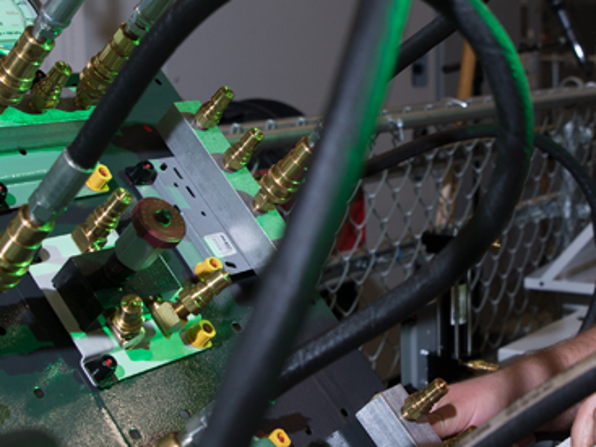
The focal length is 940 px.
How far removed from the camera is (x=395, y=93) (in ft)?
9.15

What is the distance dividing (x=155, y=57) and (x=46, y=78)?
354 mm

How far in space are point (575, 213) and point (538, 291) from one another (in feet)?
0.62

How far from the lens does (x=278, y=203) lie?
0.82 m

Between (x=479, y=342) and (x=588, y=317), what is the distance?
1.99 ft

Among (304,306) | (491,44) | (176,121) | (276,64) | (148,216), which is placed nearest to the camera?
(304,306)

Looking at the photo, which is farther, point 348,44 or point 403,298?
point 403,298

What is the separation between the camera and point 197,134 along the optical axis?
2.80ft

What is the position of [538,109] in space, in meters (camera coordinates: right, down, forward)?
(0.44, -0.21, 1.68)

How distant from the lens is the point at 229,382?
1.10 ft

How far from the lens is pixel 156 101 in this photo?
0.86 meters

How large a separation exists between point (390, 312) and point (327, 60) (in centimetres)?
221

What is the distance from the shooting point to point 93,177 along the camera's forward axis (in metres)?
0.78

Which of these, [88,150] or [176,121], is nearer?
[88,150]

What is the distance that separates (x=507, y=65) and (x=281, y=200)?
425 mm

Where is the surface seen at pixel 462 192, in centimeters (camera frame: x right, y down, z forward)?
(30, -6, 169)

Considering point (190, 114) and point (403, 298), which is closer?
point (403, 298)

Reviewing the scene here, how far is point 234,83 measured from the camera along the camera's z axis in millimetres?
2439

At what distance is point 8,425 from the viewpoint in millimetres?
624

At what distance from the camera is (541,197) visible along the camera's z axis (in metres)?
1.85

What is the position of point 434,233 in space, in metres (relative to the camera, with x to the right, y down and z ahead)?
(0.18, 0.01, 1.25)

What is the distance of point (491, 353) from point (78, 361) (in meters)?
1.23

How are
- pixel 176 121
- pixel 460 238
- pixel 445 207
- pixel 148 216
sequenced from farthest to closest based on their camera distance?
pixel 445 207
pixel 176 121
pixel 148 216
pixel 460 238
